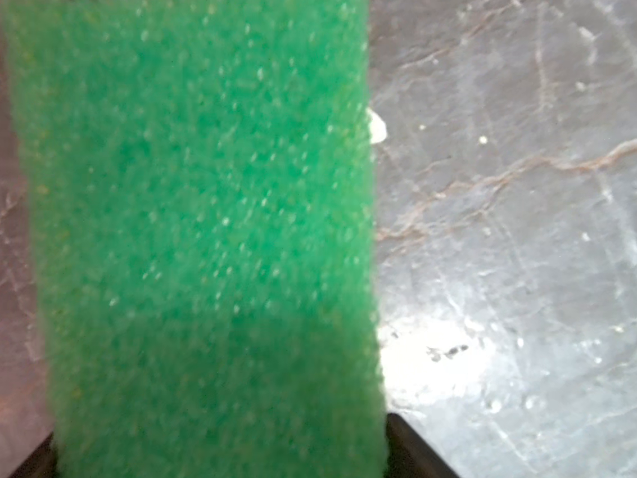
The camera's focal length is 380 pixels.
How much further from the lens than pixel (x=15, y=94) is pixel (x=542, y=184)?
32 millimeters

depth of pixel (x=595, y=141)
108 millimeters

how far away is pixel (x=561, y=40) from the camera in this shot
103 millimeters

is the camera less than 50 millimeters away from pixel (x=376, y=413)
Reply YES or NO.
NO

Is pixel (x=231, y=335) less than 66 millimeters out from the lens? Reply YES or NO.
NO

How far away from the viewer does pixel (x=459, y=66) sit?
98 millimeters

